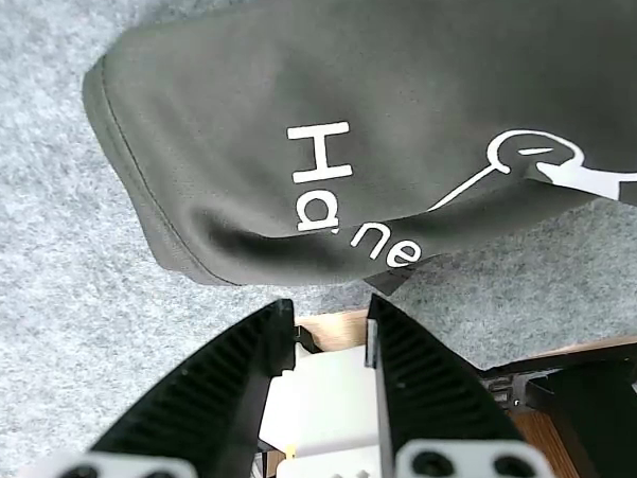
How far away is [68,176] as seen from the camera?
7.27 inches

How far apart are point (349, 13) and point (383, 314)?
0.283 feet

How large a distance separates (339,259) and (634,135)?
10.4cm

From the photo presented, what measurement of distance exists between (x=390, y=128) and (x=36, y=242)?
0.153m

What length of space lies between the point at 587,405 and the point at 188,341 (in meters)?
0.185

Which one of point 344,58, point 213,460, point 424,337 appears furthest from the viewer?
point 344,58

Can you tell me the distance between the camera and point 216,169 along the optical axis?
15.9 cm

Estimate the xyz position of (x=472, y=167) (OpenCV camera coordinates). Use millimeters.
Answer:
(51, -24, 161)

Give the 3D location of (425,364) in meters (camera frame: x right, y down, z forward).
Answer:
(0.022, 0.026, 0.101)

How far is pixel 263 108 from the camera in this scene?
15.0 centimetres

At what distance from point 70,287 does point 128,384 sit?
0.069 meters

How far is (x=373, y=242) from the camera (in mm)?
178

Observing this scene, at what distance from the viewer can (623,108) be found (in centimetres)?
15.2

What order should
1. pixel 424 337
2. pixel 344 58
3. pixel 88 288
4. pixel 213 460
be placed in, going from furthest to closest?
pixel 88 288, pixel 344 58, pixel 424 337, pixel 213 460

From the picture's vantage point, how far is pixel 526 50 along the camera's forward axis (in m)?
0.146

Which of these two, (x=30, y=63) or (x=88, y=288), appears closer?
(x=30, y=63)

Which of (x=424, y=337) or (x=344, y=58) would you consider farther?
(x=344, y=58)

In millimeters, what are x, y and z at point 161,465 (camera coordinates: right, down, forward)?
(-24, 35, 74)

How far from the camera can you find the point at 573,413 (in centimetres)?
21.4

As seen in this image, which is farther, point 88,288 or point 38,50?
point 88,288

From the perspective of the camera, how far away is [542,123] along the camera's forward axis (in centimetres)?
15.5

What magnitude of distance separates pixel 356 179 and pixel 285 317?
5.8cm

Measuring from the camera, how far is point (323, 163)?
15.9 cm
